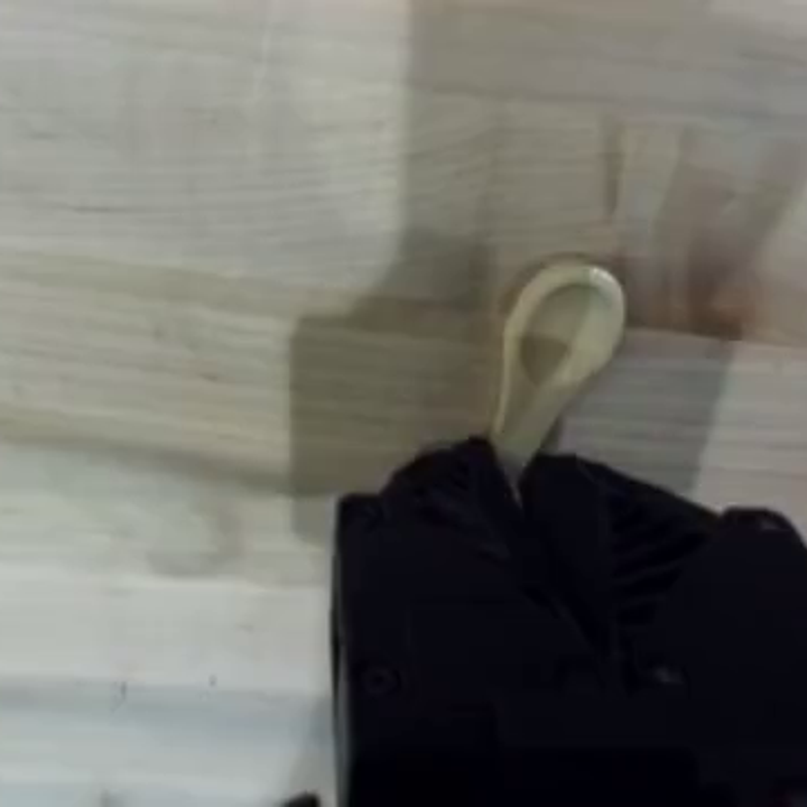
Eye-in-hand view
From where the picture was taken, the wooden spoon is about 20.4 centimetres away.
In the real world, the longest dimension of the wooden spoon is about 4.7 centimetres.
